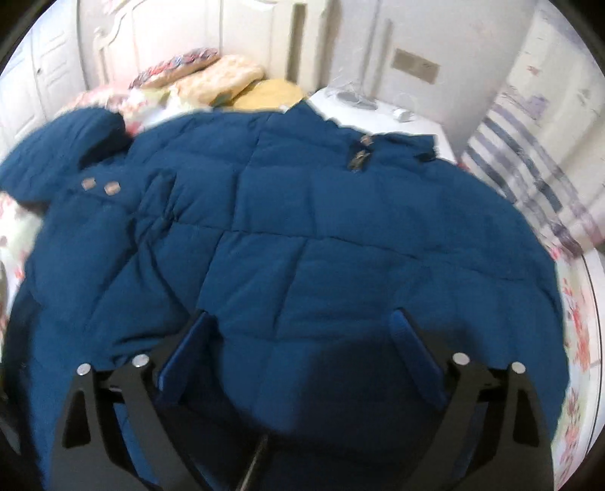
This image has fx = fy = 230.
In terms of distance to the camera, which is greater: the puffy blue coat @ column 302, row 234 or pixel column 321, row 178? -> My answer is pixel column 321, row 178.
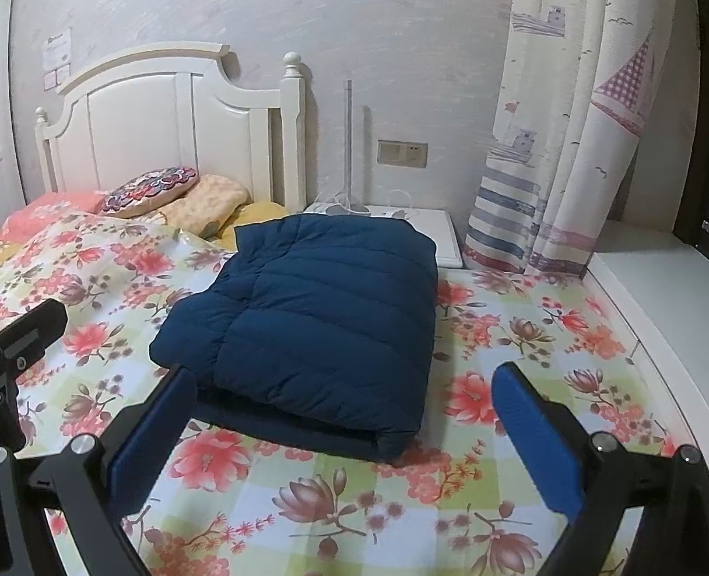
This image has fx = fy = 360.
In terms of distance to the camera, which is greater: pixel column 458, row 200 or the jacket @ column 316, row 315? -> My answer is pixel column 458, row 200.
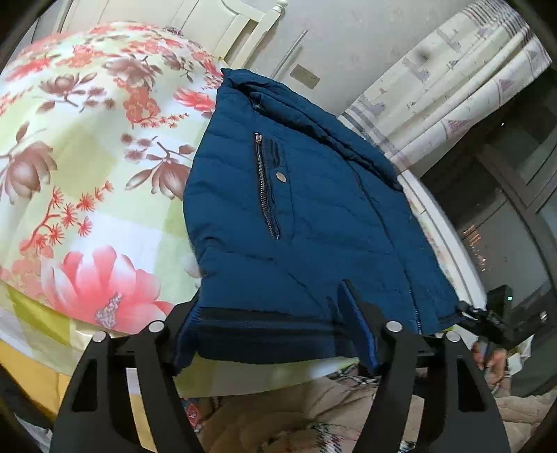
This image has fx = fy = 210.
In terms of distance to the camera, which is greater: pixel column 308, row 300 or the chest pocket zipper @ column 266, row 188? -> My answer is the chest pocket zipper @ column 266, row 188.
